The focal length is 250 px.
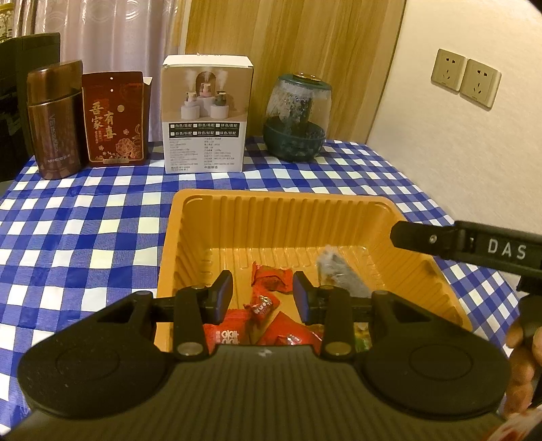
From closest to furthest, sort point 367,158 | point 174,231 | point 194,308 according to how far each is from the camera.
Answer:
1. point 194,308
2. point 174,231
3. point 367,158

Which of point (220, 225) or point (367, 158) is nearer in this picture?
point (220, 225)

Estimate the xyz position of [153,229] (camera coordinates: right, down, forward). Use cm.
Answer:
(-13.8, 1.9, 29.5)

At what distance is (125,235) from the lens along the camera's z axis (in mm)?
277

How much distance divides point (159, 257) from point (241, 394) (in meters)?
0.246

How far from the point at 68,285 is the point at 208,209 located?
7.16 inches

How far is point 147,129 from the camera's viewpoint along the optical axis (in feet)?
1.271

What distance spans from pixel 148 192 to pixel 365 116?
57.3 cm

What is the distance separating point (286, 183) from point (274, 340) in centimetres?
28.7

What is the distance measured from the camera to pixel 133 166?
1.311ft

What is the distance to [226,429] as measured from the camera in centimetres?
3.5

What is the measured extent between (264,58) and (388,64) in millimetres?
348

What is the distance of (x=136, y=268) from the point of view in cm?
24.6

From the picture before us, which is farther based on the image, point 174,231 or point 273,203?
point 273,203

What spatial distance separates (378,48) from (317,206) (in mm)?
505

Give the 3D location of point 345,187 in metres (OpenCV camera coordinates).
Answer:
(0.151, -0.051, 0.455)

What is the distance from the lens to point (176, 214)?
232 mm

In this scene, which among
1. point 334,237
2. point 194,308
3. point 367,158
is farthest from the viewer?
point 367,158

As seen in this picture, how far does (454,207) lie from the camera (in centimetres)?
43.5

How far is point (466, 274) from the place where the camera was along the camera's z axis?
311 millimetres

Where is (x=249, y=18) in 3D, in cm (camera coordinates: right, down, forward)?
(-2.9, -37.7, 38.0)

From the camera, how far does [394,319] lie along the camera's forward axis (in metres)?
0.069

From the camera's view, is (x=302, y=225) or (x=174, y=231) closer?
(x=174, y=231)
